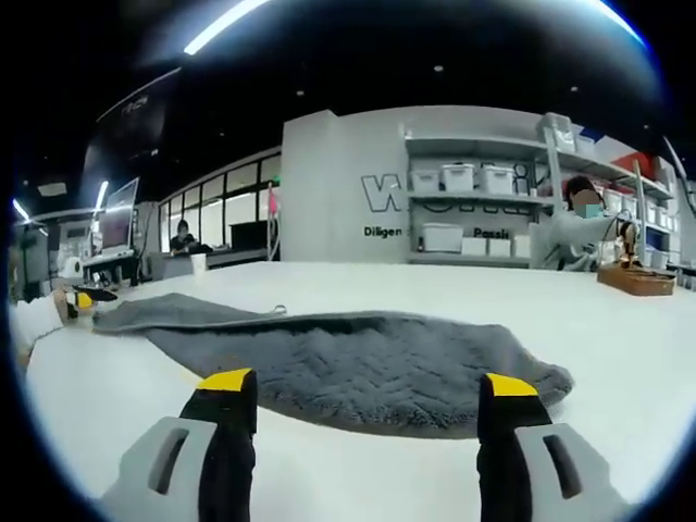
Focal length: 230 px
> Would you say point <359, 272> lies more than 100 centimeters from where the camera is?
Nope.
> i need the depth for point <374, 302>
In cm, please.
43.6
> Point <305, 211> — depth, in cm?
283.7
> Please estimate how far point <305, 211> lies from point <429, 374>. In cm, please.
289.7
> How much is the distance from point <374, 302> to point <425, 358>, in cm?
23.6
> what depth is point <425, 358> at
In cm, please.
20.5
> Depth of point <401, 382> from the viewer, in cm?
17.5
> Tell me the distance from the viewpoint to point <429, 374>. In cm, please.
18.2
